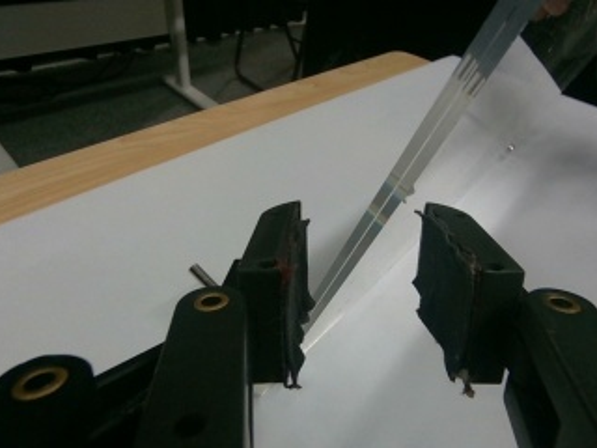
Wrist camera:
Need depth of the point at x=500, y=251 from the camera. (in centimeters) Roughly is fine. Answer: ~8 centimeters.
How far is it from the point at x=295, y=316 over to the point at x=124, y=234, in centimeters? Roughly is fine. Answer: ~21 centimeters.
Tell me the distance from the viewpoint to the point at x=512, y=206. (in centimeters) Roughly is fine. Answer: ~32 centimeters.
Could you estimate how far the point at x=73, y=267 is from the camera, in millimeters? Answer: ~242 millimeters.
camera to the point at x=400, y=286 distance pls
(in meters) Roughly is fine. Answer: ~0.25 meters.
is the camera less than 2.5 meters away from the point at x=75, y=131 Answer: Yes.
